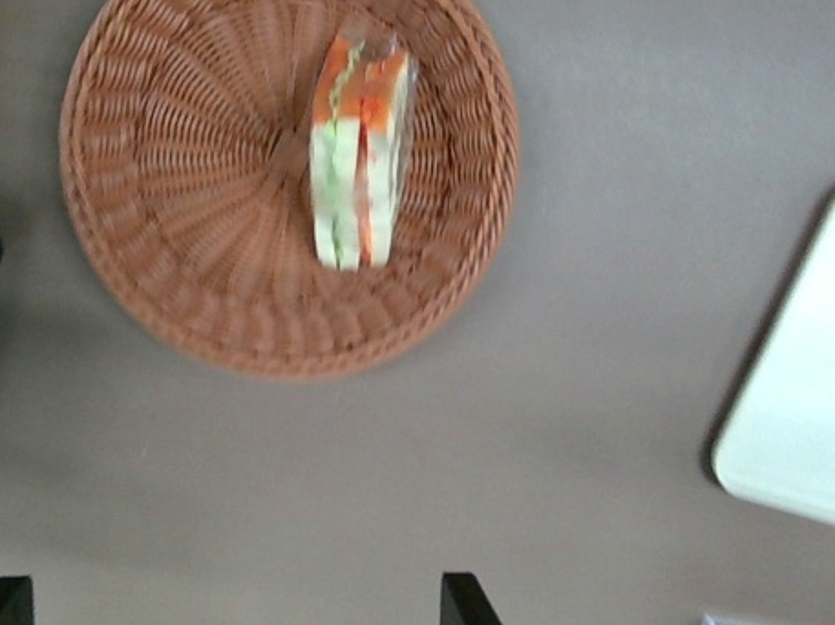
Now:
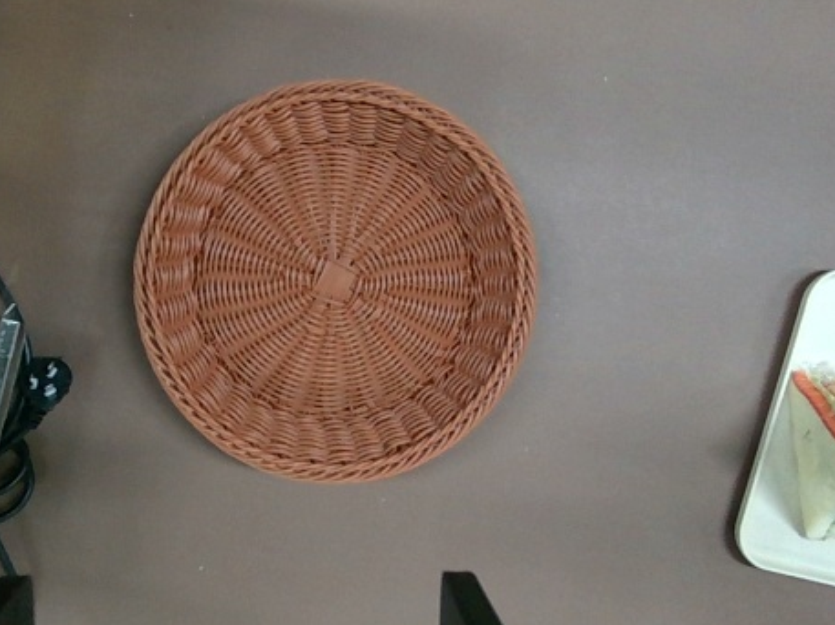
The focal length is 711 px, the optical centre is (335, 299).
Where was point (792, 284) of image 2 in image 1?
[820, 189]
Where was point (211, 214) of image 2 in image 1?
[153, 72]
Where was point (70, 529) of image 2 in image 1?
[9, 404]
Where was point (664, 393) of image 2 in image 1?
[654, 303]
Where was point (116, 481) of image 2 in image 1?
[54, 359]
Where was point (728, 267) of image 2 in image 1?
[747, 166]
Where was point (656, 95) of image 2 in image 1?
out of view
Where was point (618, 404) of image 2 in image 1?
[601, 312]
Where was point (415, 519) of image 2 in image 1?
[370, 418]
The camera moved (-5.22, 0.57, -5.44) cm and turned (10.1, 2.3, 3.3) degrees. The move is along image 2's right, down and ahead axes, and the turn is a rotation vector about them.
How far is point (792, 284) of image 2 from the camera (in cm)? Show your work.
In image 1: (820, 189)
Lens distortion: small
Corrected for the turn = (820, 189) rotated by (-10.1, -2.3, -3.3) degrees = (769, 291)
Shift in x = 769 - 792 = -23 px
Pixels from centre = 769 - 335 = 434 px
Depth = (focal length * move right - pixels from centre * move ahead) / shift = (711 * (-5.22) - 434 * (-5.44)) / (-23) = (-3711.42 - (-2360.96)) / (-23) = -1350.46 / (-23) = 58.7 cm
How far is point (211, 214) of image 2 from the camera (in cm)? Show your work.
In image 1: (153, 72)
Lens distortion: small
Corrected for the turn = (153, 72) rotated by (-10.1, -2.3, -3.3) degrees = (121, 213)
Shift in x = 121 - 211 = -90 px
Pixels from centre = 121 - 335 = -214 px
Depth = (focal length * move right - pixels from centre * move ahead) / shift = (711 * (-5.22) - (-214) * (-5.44)) / (-90) = (-3711.42 - 1164.16) / (-90) = -4875.58 / (-90) = 54.2 cm
